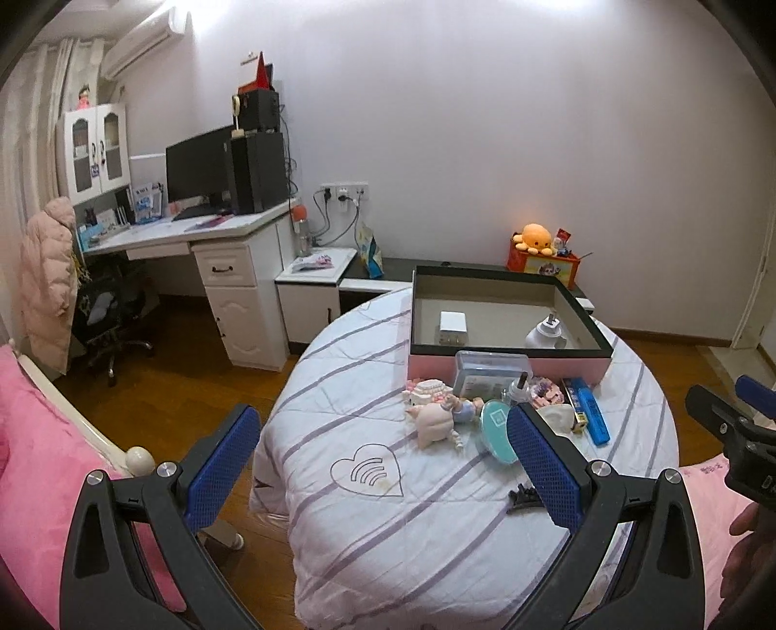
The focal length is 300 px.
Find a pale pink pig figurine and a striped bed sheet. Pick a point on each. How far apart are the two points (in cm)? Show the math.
Pale pink pig figurine: pixel (432, 418), depth ≈ 27.6 cm
Striped bed sheet: pixel (402, 537), depth ≈ 19.9 cm
Offset in the image plane ≈ 8.9 cm
Depth offset = 27.6 - 19.9 = 7.7 cm
Total distance = sqrt(offset in the image plane^2 + depth offset^2) = sqrt(8.9^2 + 7.7^2) = 11.8 cm
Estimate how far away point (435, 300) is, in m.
0.524
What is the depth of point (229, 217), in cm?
114.6
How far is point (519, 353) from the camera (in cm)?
32.0
